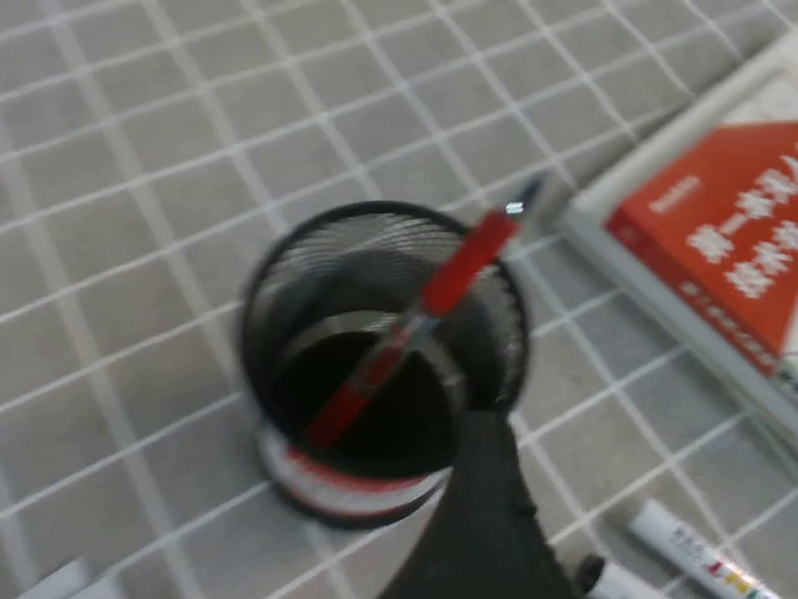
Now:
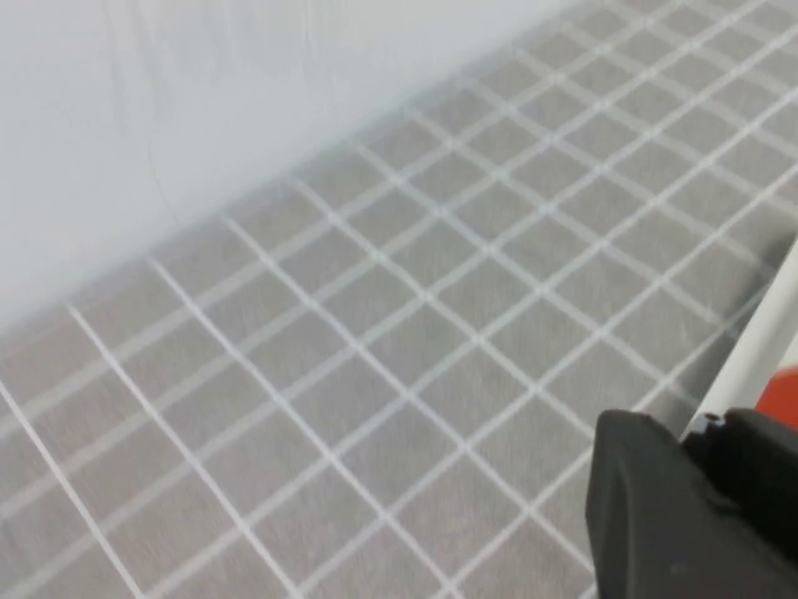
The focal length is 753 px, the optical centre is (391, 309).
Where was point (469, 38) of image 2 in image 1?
out of view
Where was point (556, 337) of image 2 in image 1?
[544, 72]
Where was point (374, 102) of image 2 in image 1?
out of view
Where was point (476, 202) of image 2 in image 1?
out of view
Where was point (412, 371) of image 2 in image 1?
[410, 68]
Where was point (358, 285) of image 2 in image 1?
out of view
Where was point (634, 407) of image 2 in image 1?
[591, 142]
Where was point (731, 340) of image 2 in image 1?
[691, 103]
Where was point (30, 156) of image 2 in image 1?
out of view
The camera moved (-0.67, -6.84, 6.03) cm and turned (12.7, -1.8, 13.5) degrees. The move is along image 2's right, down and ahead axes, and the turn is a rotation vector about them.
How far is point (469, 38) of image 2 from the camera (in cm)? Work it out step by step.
Same point in image 1: out of view, so can't triangulate
Estimated depth: about 51.3 cm
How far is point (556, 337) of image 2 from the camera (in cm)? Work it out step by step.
Same point in image 1: (544, 72)
Lens distortion: small
Without the rotation = (544, 72) rotated by (-12.7, 1.8, -13.5) degrees = (523, 214)
Parallax in y = 214 - 337 = -123 px
Pixels from centre = 214 - 309 = -95 px
Depth = (focal length * move down - pixels from centre * move ahead) / parallax = (753 * (-6.84) - (-95) * 6.03) / (-123) = (-5150.52 - (-572.85)) / (-123) = -4577.67 / (-123) = 37.2 cm
